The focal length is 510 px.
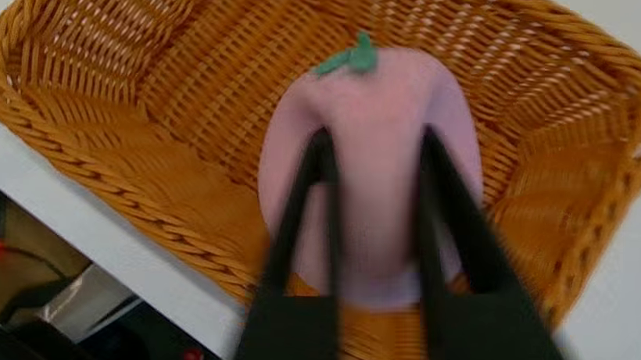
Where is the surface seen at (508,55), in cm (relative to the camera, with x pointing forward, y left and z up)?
(25.7, -9.7, 6.4)

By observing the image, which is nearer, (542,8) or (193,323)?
(542,8)

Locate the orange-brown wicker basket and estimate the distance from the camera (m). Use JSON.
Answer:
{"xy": [226, 84], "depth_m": 0.309}

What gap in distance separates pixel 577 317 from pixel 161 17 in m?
0.293

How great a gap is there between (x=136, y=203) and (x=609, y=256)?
0.249 metres

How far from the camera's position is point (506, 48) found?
25.5 centimetres

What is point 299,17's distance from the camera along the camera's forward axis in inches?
12.50

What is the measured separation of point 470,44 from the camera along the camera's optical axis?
0.872ft

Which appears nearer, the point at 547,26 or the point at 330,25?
the point at 547,26

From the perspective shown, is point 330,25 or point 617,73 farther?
point 330,25

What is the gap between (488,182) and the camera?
28.9 centimetres

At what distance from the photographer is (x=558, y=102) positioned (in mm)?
258

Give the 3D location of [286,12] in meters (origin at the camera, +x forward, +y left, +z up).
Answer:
(0.319, 0.022, 0.108)

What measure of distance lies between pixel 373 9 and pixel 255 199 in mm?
129

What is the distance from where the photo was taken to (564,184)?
0.788ft

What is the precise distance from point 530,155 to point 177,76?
21.5 centimetres

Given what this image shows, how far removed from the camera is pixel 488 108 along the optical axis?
291 mm

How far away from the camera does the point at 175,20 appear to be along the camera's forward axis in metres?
0.310
